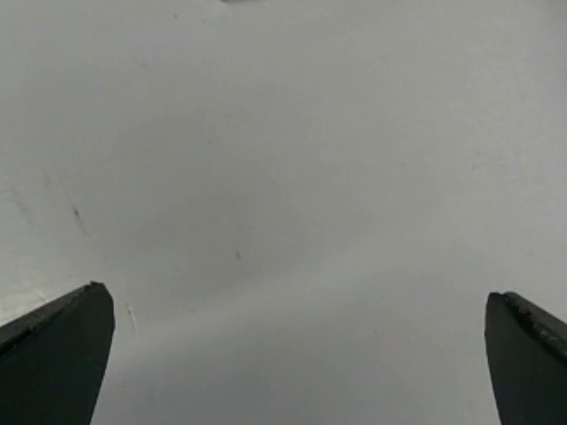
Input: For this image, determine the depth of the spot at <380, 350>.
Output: 0.381 m
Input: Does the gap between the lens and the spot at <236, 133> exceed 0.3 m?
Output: yes
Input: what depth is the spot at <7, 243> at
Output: 0.343 m
